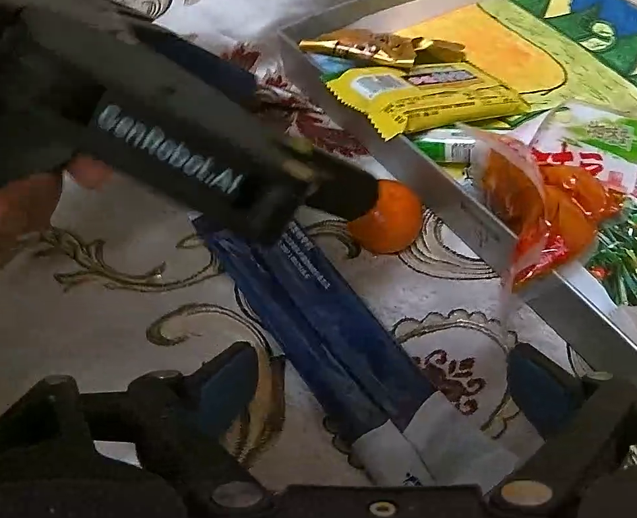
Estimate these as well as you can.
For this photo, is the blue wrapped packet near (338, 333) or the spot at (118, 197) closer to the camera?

The blue wrapped packet near (338, 333)

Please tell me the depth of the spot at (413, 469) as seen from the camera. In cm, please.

Approx. 15 centimeters

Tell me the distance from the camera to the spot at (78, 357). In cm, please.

Approx. 17 centimeters

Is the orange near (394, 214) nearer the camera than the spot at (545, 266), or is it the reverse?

The spot at (545, 266)

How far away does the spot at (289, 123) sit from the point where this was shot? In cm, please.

Approx. 27 centimeters

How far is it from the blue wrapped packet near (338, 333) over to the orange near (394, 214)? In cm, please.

Approx. 6 centimeters

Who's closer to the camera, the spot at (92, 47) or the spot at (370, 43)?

The spot at (92, 47)

